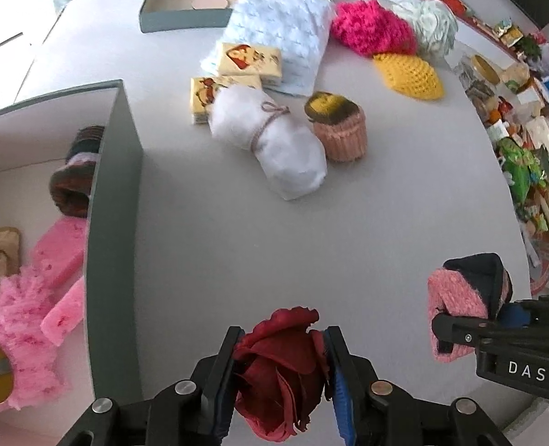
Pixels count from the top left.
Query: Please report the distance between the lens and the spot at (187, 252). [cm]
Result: About 23 centimetres.
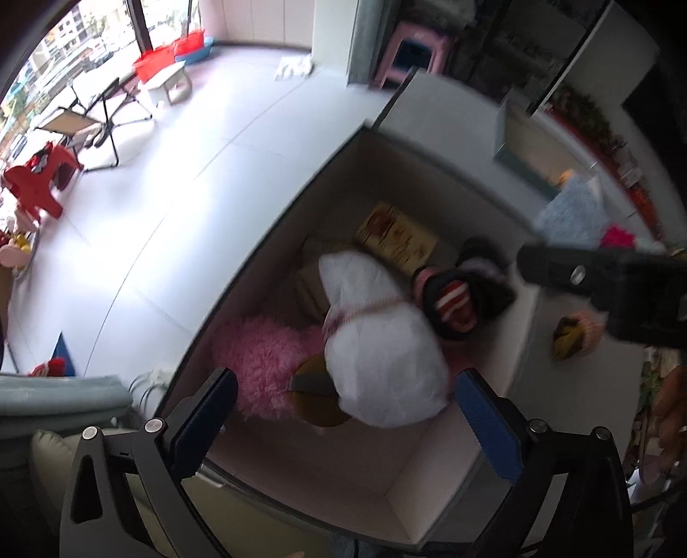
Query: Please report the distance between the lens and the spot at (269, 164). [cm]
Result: About 93 centimetres.
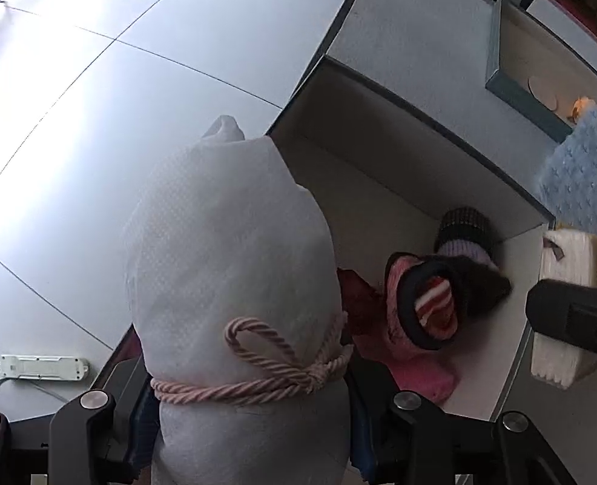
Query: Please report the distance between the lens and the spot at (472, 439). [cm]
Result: About 7 centimetres.
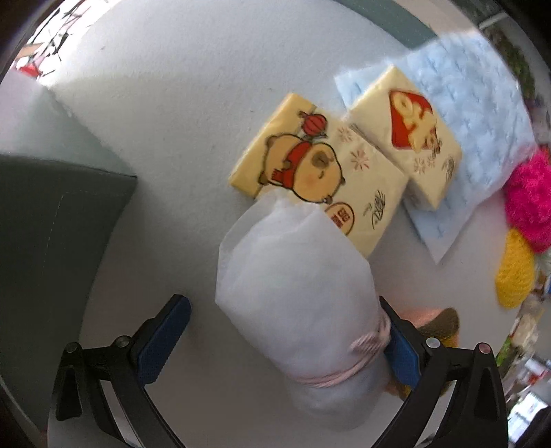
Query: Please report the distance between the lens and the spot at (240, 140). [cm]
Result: About 10 centimetres.
